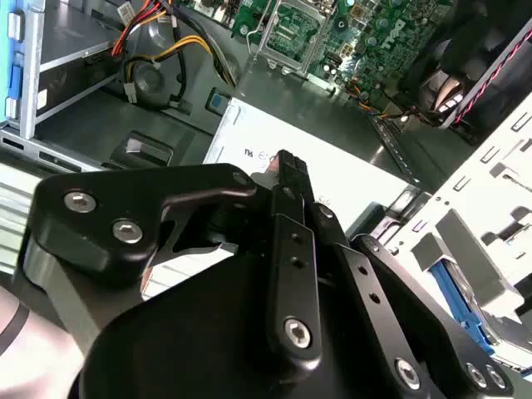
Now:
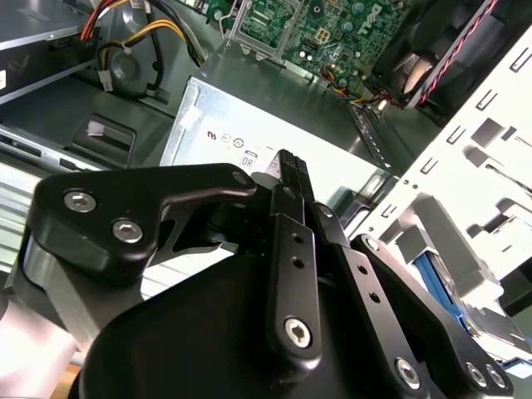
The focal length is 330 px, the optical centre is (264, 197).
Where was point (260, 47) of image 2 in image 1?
[286, 61]
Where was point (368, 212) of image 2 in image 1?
[399, 227]
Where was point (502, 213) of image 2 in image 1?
[517, 221]
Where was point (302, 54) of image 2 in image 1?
[326, 68]
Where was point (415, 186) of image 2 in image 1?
[446, 203]
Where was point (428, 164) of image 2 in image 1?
[461, 182]
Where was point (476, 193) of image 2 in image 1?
[492, 201]
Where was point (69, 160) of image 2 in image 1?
hidden
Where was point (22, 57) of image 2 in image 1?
[61, 76]
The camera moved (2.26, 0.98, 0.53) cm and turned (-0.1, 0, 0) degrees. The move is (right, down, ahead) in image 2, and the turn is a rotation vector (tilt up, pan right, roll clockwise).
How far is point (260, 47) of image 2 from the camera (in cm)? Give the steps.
Same point in image 1: (286, 61)
Lens distortion: small
With the camera's turn undone = (286, 61) rotated by (0.1, 0, 0) degrees = (286, 60)
Parallax in x = 286 − 260 = 26 px
Pixels from centre = 286 − 264 = 22 px
Depth = (focal length × move right − pixels from centre × move ahead) ÷ parallax = (330 × 2.26 − 22 × 0.53) ÷ 26 = (745.8 − 11.66) ÷ 26 = 734.14 ÷ 26 = 28.2 cm
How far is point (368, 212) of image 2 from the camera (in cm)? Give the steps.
Same point in image 1: (399, 227)
Lens distortion: small
With the camera's turn undone = (399, 227) rotated by (0.1, 0, 0) degrees = (399, 226)
Parallax in x = 399 − 368 = 31 px
Pixels from centre = 399 − 264 = 135 px
Depth = (focal length × move right − pixels from centre × move ahead) ÷ parallax = (330 × 2.26 − 135 × 0.53) ÷ 31 = (745.8 − 71.55) ÷ 31 = 674.25 ÷ 31 = 21.8 cm
